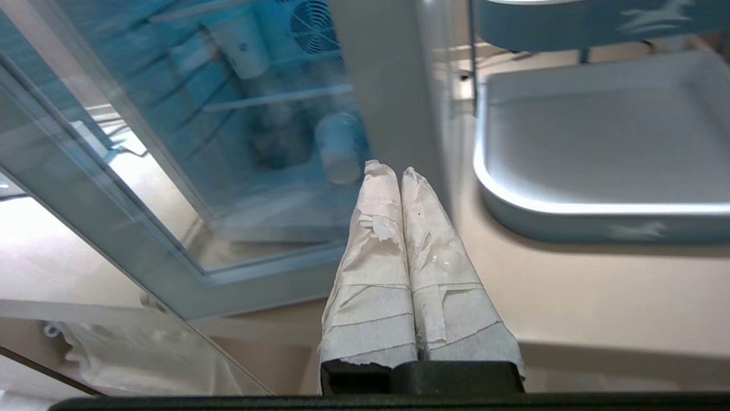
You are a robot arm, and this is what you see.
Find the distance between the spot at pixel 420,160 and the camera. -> Roughly 34.6 cm
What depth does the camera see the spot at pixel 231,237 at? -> Roughly 58.4 cm
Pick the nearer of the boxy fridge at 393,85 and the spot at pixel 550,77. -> The boxy fridge at 393,85
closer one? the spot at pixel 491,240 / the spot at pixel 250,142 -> The spot at pixel 491,240
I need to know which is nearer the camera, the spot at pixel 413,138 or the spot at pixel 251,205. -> The spot at pixel 413,138
